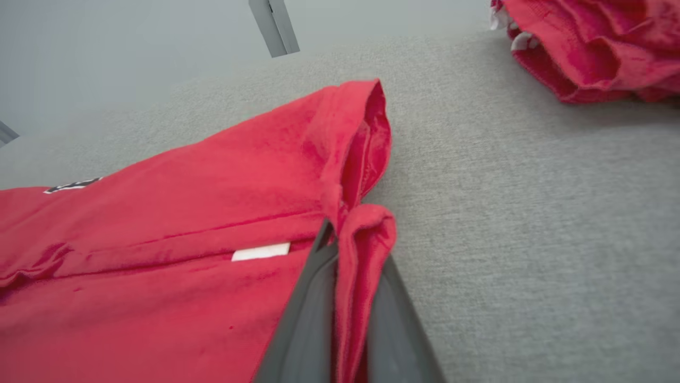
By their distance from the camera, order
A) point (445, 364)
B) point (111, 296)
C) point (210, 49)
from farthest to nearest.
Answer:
point (210, 49)
point (111, 296)
point (445, 364)

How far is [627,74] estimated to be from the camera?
11.1cm

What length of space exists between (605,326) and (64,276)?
253 mm

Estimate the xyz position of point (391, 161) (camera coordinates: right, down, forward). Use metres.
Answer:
(0.031, -0.018, 0.159)

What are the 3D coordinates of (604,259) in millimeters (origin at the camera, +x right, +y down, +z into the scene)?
(108, 28, 102)

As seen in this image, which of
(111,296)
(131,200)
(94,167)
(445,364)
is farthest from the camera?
(94,167)

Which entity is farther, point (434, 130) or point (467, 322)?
point (434, 130)

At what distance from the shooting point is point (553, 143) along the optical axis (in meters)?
0.142

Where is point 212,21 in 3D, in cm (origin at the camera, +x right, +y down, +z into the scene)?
(-28.8, -38.6, 58.0)

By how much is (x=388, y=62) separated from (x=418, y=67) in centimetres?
3.3

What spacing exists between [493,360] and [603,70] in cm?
14.3

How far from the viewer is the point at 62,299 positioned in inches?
4.84

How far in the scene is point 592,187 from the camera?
0.121m

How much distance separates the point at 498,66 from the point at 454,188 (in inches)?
5.08

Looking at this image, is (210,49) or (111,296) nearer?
(111,296)

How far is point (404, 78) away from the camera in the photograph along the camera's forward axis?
216 mm

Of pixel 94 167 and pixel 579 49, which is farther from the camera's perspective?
pixel 94 167

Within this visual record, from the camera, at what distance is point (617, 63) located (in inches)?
4.51

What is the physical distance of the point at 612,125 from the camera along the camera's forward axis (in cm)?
14.1

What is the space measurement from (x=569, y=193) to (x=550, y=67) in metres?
0.106

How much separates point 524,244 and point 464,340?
5.0 cm

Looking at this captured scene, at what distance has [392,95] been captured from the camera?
0.665ft

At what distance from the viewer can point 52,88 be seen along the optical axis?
2.341 ft
